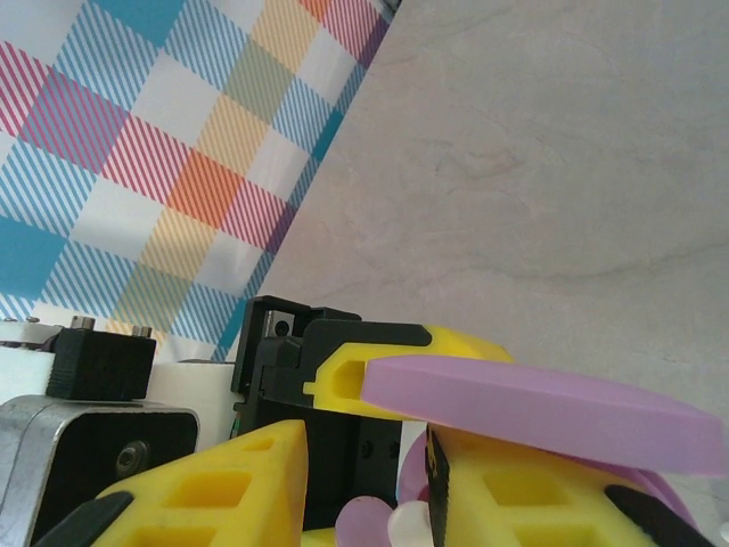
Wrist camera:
What's the z-distance of the point at x=342, y=500 from the camera? Measure in mm. Answer in JSON.
Answer: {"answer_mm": 156}
how far is the point at x=342, y=500 from the point at x=473, y=280 in real life
Measure in mm. Answer in JSON.
Answer: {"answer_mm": 323}
What depth would a depth sensor at the camera report for the point at x=79, y=253? Measure in mm. Answer in JSON.
Answer: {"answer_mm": 564}
depth from camera for the point at x=696, y=76
Measure in mm. Answer in JSON.
Answer: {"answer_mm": 371}
what depth is the point at x=366, y=335 at
Measure in mm. Answer in JSON.
Answer: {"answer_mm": 124}
How far is the point at x=498, y=94 from me, looking through this camera? Measure in mm. Answer in JSON.
Answer: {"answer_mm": 503}
